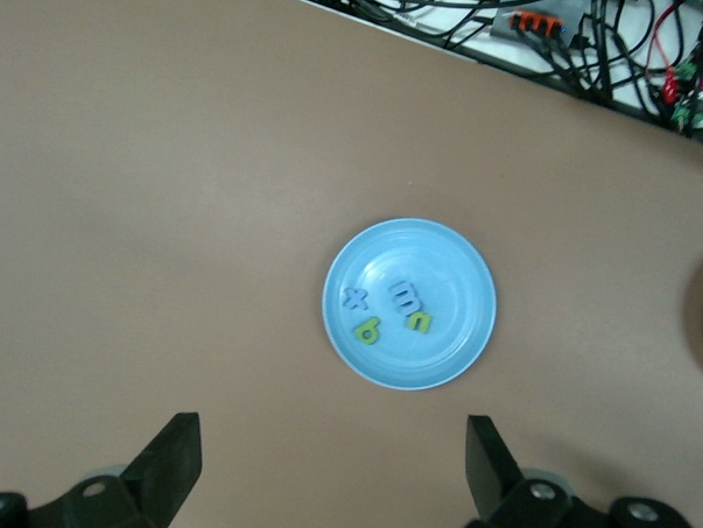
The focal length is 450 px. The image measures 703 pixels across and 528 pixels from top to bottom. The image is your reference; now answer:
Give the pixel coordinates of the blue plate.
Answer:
(409, 303)

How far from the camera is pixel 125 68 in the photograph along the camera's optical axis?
1.989ft

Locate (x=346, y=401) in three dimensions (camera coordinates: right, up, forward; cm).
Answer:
(-0.6, -16.9, 55.3)

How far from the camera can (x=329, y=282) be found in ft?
1.753

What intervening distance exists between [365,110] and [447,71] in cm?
11.0

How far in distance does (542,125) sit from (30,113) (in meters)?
0.671

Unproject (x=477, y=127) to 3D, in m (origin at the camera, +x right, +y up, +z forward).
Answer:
(0.153, 0.165, 0.546)

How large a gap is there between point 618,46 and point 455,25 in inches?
7.81

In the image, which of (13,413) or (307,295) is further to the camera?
(13,413)

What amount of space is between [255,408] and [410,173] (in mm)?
351

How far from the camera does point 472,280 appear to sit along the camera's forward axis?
52.6 cm

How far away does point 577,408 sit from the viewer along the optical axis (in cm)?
51.8

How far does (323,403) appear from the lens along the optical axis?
0.557 metres

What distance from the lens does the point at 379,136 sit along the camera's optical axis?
560 millimetres

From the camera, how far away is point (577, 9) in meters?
0.537

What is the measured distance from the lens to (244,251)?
576mm

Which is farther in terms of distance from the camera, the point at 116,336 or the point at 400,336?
the point at 116,336
